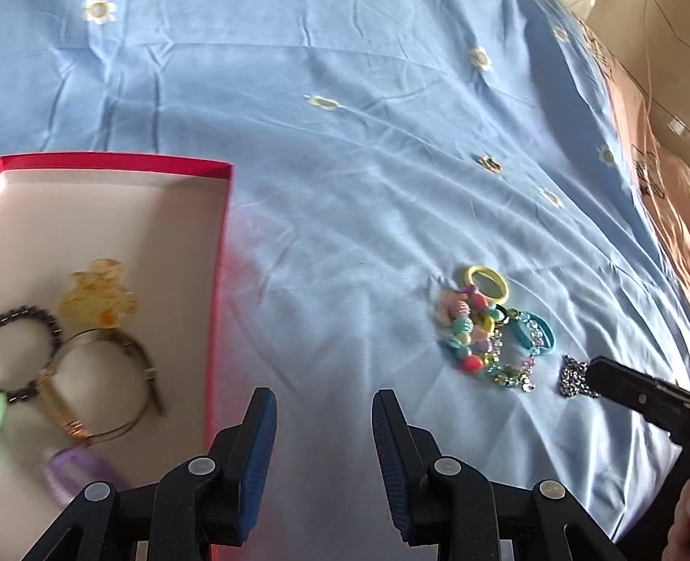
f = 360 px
Subtracting the depth of the spot at pixel (390, 453) from that of the spot at pixel (134, 63) gives 23.7 cm.
The camera sees the bedspread at (369, 119) at a depth of 39.4 cm.
The spot at pixel (270, 30) and the spot at pixel (401, 556) are 55.7 cm apart.
Between the spot at pixel (405, 236) and the spot at pixel (401, 556), the object deeper in the scene is the spot at pixel (405, 236).
Along the camera's viewing axis, the spot at pixel (226, 523) is 5.9 cm out.
